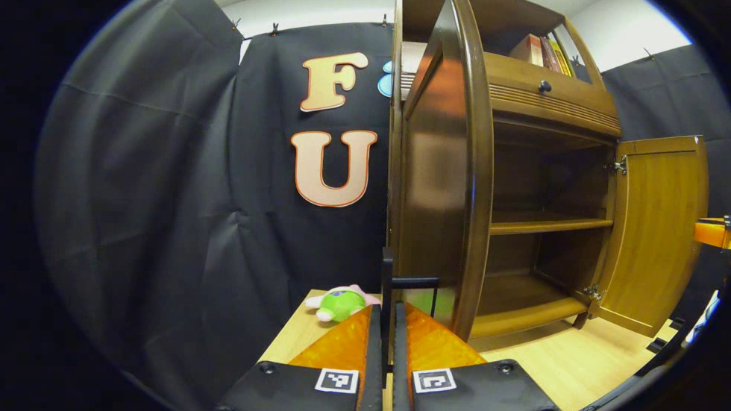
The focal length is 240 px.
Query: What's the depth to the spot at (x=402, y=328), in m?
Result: 0.103 m
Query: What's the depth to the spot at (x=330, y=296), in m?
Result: 0.658 m
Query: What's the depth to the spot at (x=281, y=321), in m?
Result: 0.927 m
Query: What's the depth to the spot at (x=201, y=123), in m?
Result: 0.651 m
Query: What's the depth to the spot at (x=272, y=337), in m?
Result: 0.862 m
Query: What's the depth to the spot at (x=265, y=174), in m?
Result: 0.904 m
